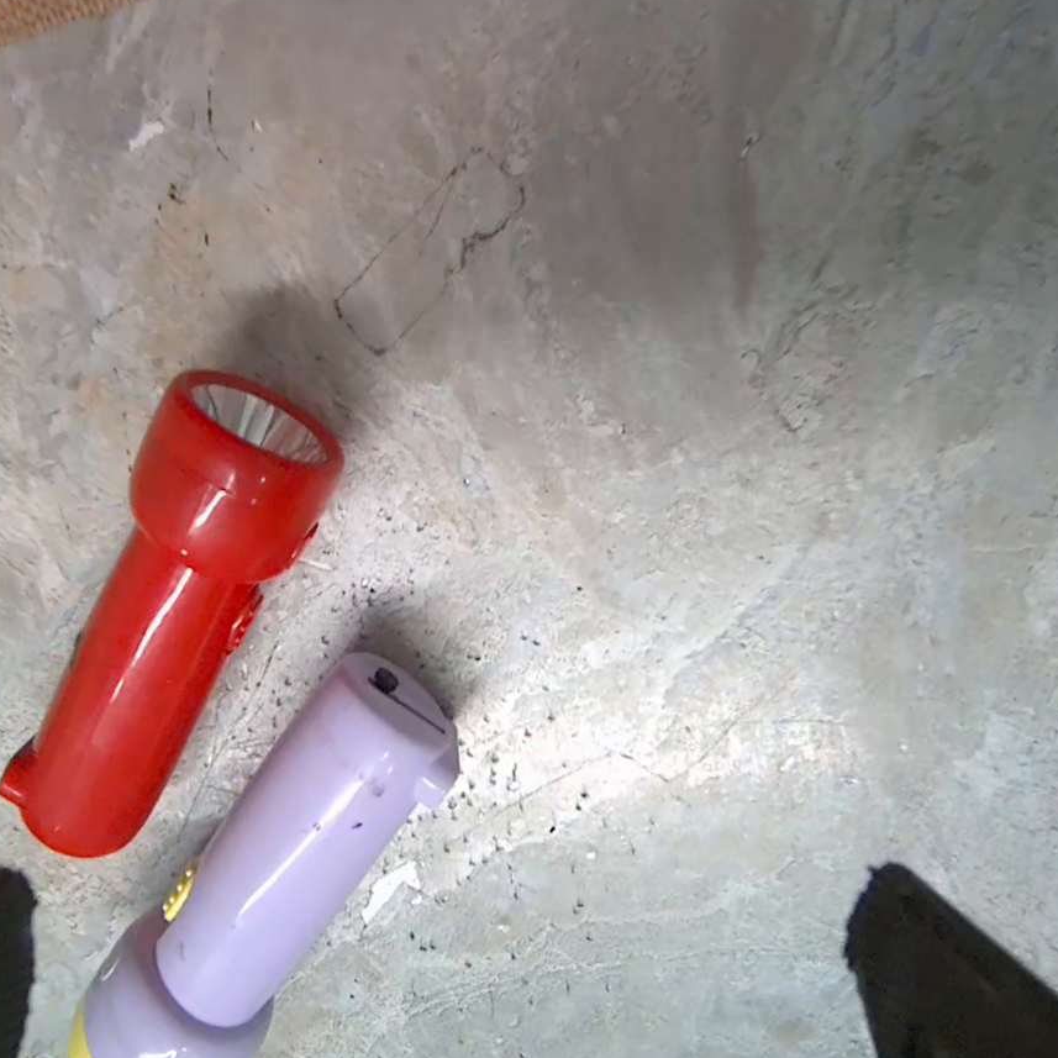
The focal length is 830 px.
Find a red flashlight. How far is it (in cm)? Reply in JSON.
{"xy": [175, 621], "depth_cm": 19.5}
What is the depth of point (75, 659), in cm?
20.5
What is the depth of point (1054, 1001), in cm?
7.2
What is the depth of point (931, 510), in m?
0.197
